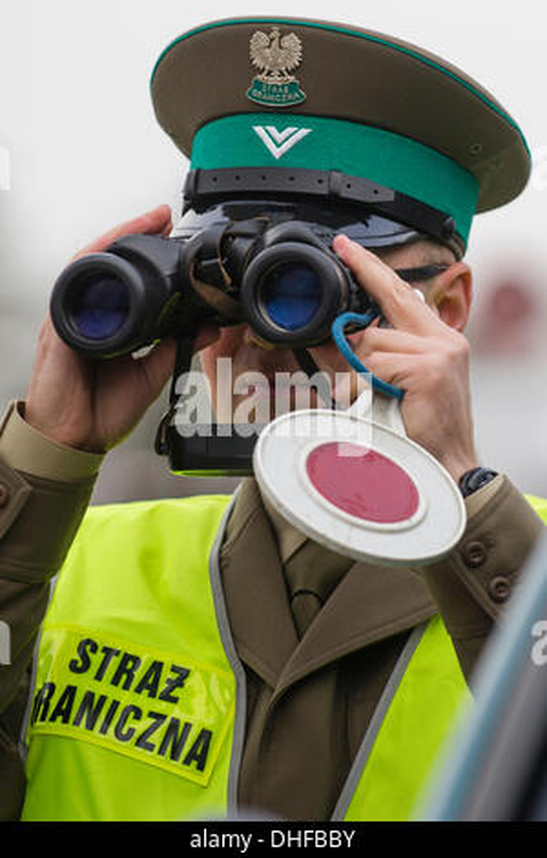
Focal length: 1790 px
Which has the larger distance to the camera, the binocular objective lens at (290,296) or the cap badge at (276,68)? the cap badge
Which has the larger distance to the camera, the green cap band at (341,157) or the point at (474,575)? the green cap band at (341,157)
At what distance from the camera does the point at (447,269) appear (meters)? roughly 1.357 meters
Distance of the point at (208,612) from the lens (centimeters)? roughly 127.6 centimeters
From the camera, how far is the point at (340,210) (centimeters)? roughly 129.0 centimeters
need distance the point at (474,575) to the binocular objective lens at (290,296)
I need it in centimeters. roughly 21.9 centimeters
